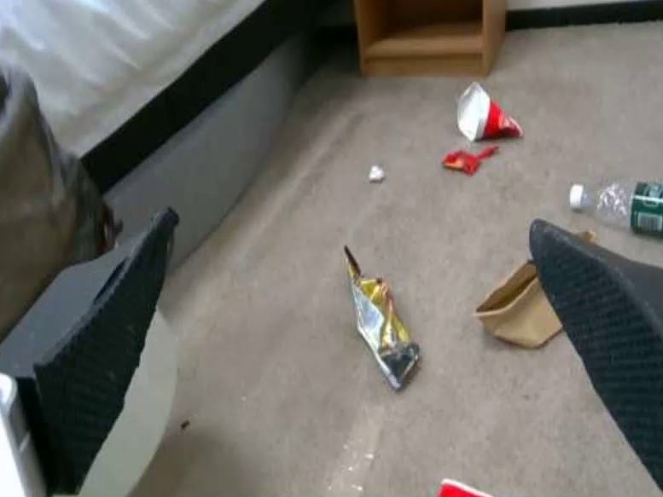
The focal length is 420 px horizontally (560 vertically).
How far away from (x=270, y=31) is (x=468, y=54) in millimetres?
565

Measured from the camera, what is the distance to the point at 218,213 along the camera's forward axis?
0.947 metres

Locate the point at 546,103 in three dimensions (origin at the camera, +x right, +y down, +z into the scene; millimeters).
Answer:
(520, -264, 1004)

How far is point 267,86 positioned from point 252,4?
22.8 cm

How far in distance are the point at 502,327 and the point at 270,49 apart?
0.766m

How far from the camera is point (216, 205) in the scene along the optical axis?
0.940 m

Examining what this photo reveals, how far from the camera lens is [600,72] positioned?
1.048 metres

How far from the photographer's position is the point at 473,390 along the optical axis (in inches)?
21.75

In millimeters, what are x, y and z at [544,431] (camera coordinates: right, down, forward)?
(253, 164, 498)

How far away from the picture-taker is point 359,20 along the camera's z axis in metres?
1.251

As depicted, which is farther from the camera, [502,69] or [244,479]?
[502,69]

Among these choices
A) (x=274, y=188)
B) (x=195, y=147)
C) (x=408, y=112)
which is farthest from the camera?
(x=408, y=112)

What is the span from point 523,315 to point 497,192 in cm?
29.0

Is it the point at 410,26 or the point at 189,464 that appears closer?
the point at 189,464

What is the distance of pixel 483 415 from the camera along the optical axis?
20.75 inches

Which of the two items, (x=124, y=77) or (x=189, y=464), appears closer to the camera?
(x=189, y=464)

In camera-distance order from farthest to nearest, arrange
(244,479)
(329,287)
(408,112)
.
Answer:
(408,112) → (329,287) → (244,479)

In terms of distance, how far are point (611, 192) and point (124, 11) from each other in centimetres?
83.0

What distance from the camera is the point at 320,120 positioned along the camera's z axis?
3.929ft

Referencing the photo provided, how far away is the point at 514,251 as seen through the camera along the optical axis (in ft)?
2.323

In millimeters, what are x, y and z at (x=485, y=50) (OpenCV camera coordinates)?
(424, -411, 1143)

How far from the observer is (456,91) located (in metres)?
1.144

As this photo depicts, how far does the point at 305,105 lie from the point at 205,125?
1.547ft
